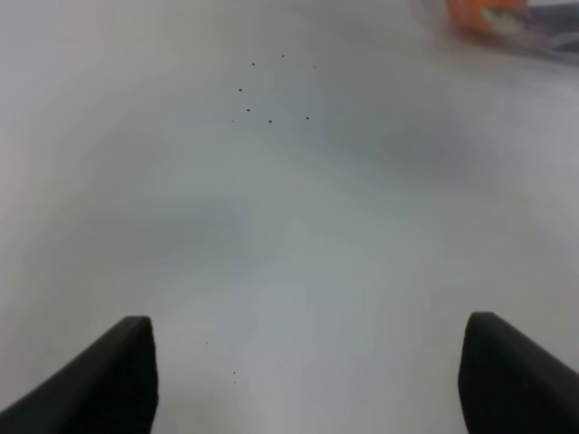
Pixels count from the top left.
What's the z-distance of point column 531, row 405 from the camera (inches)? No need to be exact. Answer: about 4 inches
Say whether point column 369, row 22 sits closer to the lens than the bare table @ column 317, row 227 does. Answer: no
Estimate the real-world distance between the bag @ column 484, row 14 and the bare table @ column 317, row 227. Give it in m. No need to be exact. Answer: about 0.21 meters
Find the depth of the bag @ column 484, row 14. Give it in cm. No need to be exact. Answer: about 41 centimeters
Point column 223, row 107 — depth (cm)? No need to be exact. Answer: about 39 centimeters
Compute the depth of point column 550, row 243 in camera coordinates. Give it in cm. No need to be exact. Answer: about 36 centimeters
